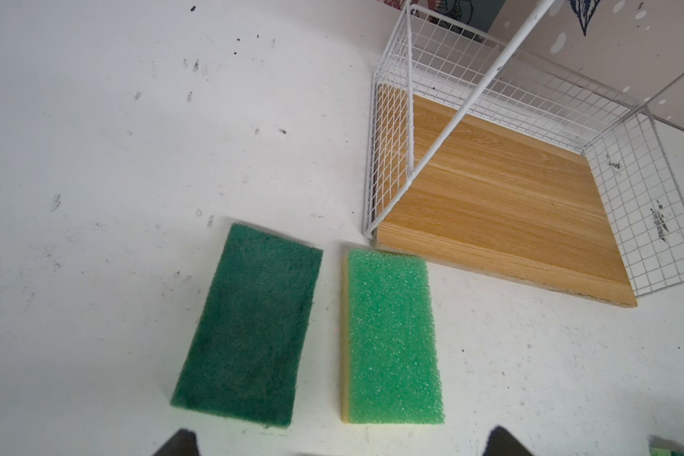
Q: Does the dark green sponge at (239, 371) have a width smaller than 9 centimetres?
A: yes
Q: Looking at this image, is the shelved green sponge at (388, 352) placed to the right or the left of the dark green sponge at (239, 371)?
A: right
